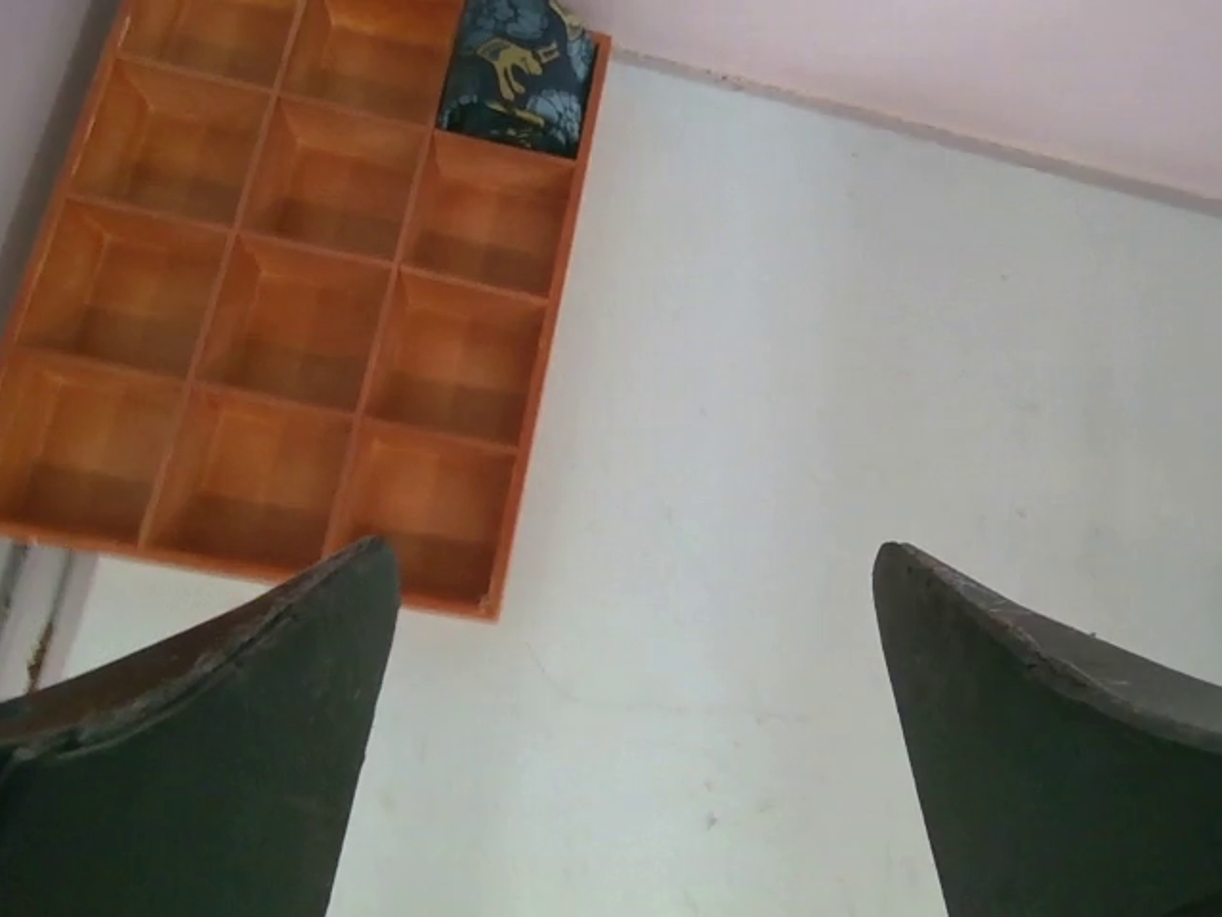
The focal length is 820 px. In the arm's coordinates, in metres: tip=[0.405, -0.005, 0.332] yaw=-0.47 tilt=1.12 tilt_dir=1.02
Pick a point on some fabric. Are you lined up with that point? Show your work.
Fabric: at (522, 56)
Going straight down, the gripper lands at: (541, 621)
Gap right in the picture ≈ -0.022 m
Gap up in the picture ≈ 0.298 m
Picture right, in the arm's axes = (cos(yaw), sin(yaw)) = (cos(-0.47), sin(-0.47)) = (0.892, -0.453)
Picture up, in the arm's axes = (-sin(yaw), cos(yaw)) = (0.453, 0.892)
Move = gap right × picture right + gap up × picture up = -0.022 × (0.892, -0.453) + 0.298 × (0.453, 0.892) = (0.115, 0.276) m
Target = tip + move = (0.405, -0.005) + (0.115, 0.276) = (0.520, 0.271) m
Distance to move = √(0.115² + 0.276²) = 0.299 m
Lined up (within 0.02 m)? 0.299 ≥ 0.02, so no
